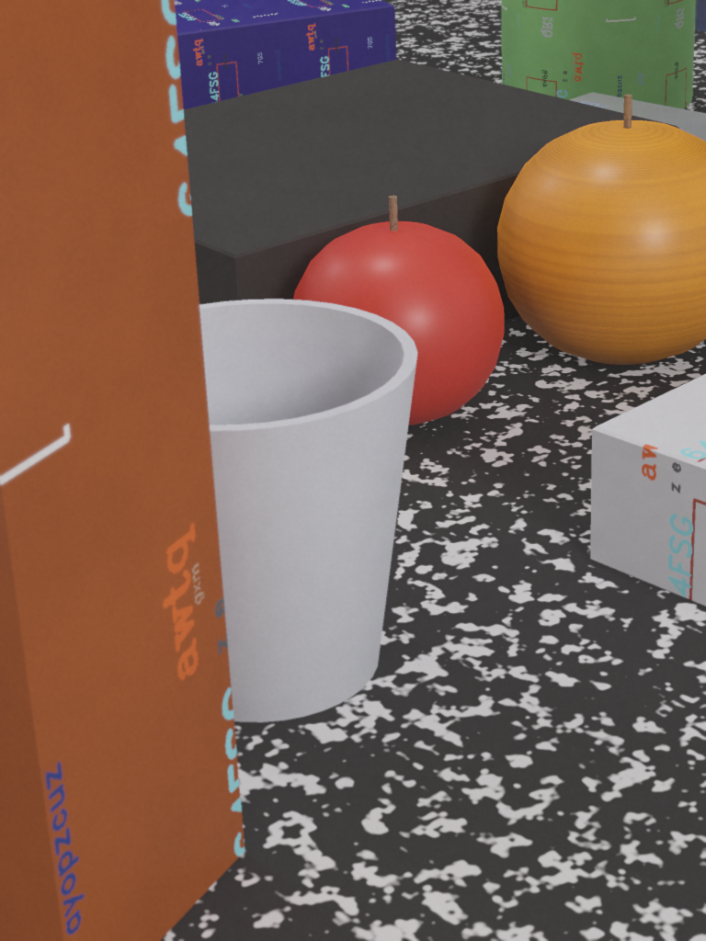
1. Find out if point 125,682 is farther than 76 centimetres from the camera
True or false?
False.
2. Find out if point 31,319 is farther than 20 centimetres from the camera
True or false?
True.
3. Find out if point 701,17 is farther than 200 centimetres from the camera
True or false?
True.
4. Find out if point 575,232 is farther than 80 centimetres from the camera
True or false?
False.
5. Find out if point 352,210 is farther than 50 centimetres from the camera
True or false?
True.
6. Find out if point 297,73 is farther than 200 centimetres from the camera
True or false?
False.
